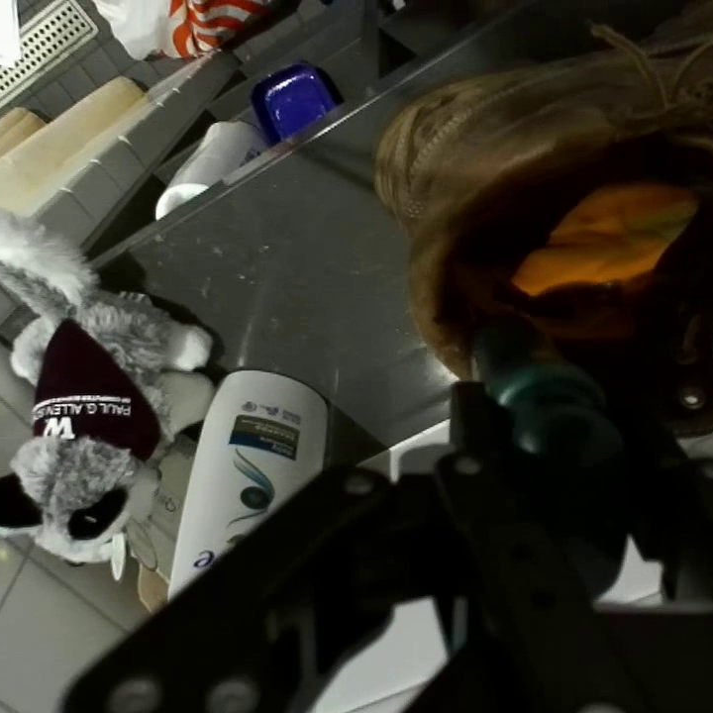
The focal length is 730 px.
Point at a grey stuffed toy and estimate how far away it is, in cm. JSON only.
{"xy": [108, 357], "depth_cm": 38.9}
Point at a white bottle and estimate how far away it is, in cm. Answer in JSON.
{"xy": [262, 439], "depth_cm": 41.2}
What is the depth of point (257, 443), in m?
0.407
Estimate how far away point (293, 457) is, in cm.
41.2
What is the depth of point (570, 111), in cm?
21.7
